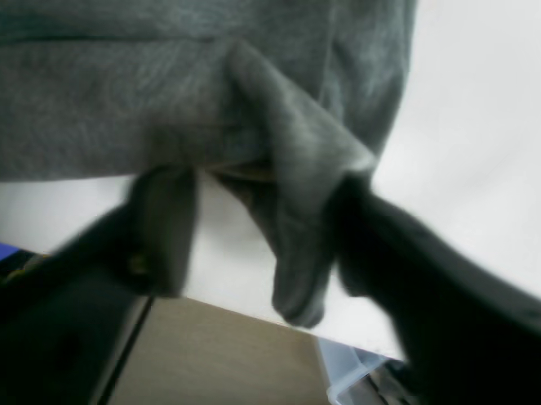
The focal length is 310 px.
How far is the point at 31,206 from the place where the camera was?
150 millimetres

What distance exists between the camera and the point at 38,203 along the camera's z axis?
5.91 inches

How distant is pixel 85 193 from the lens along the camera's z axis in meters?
0.145

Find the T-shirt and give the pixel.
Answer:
[293, 236]

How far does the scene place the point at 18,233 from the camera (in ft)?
0.501

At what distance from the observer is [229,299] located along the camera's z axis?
182 mm
